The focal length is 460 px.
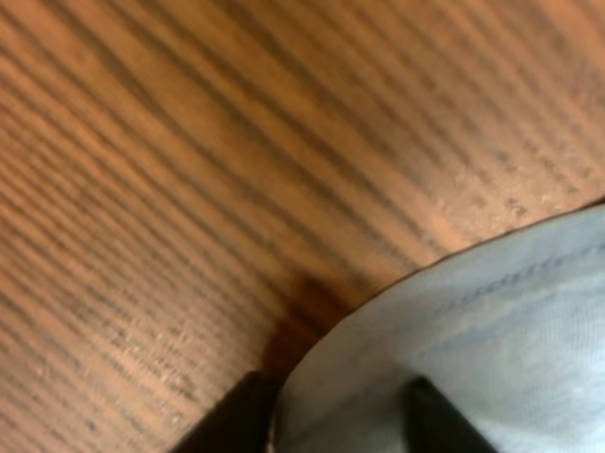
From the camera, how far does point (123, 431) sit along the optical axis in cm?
10.2

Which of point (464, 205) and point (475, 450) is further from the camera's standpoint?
point (464, 205)

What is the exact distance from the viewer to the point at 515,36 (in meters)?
0.08

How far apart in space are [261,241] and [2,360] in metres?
0.06

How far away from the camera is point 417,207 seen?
0.295 ft

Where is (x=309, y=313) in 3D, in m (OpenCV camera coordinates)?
(0.002, 0.018, 0.095)

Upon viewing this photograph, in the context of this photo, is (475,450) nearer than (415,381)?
Yes

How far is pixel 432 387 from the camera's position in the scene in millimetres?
84

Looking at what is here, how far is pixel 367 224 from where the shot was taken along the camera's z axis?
0.09m

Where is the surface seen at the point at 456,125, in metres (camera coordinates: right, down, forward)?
(0.030, -0.020, 0.087)

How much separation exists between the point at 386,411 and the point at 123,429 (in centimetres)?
5.7

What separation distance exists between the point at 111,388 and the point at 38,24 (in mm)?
73

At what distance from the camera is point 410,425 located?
0.290 feet

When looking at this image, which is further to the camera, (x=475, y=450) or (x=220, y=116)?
(x=220, y=116)

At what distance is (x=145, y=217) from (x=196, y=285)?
0.055 feet

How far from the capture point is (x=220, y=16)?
87 millimetres

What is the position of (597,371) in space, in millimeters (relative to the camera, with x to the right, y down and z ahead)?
(61, 30, 90)

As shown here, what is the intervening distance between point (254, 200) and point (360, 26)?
39mm

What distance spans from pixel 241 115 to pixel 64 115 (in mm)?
34

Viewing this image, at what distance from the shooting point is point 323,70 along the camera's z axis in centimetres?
8.7

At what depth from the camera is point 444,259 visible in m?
0.09
